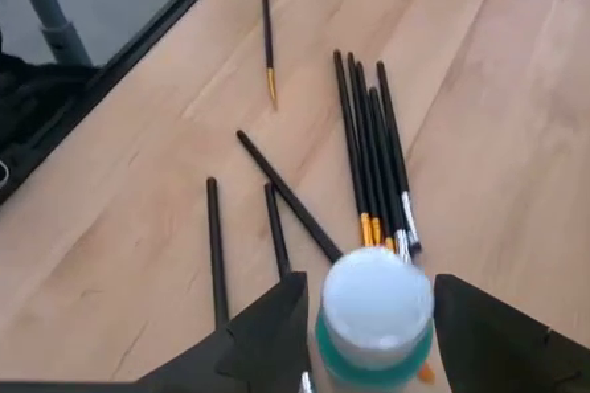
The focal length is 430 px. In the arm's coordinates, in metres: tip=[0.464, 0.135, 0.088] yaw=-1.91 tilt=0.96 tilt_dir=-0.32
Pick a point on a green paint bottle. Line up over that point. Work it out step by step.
Green paint bottle: at (373, 324)
Going straight down, the gripper lands at: (377, 314)
Error right in the picture ≈ -0.002 m
Error up in the picture ≈ -0.009 m
Picture right, in the arm's axes = (cos(yaw), sin(yaw)) = (cos(-1.91), sin(-1.91)) = (-0.333, -0.943)
Picture up, in the arm's axes = (-sin(yaw), cos(yaw)) = (0.943, -0.333)
Move = error right × picture right + error up × picture up = -0.002 × (-0.333, -0.943) + (-0.009) × (0.943, -0.333) = (-0.008, 0.005) m
New position = tip + move = (0.464, 0.135) + (-0.008, 0.005) = (0.456, 0.140) m
Distance to move = √((-0.008)² + 0.005²) = 0.009 m
Lined up before moving (within 0.02 m)? 0.009 < 0.02, so yes
